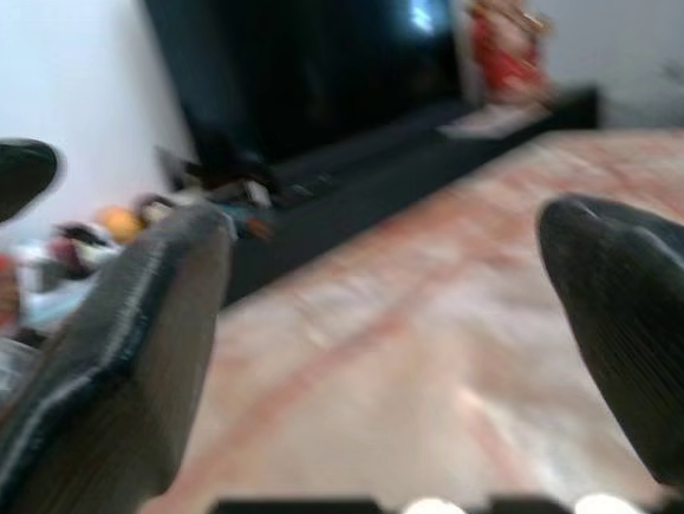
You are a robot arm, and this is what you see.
How far does the camera sit from the surface at (525, 353)?
A: 594mm B: 156mm C: 304mm
C
If you measured straight from the surface at (138, 451) to the surface at (597, 340) with a ruler, what would you get?
A: 76mm B: 145mm C: 40mm
A
Between the surface at (585, 245) and the surface at (305, 293), how far is it?
A: 201mm B: 381mm
B
How far from the camera would you say the surface at (585, 245) is?
A: 47mm B: 27mm C: 82mm D: 145mm
C
Report the depth value at the surface at (597, 340).
A: 43mm B: 82mm
B
What's the distance to the surface at (396, 321) from the camera position?
A: 1360mm B: 194mm C: 711mm D: 372mm
D
Please tell me whether the surface at (291, 430) or the surface at (305, 293) is farther from the camera.
A: the surface at (291, 430) B: the surface at (305, 293)
B
At what distance from the camera does the surface at (138, 451) appear?
A: 23mm B: 72mm C: 41mm
B
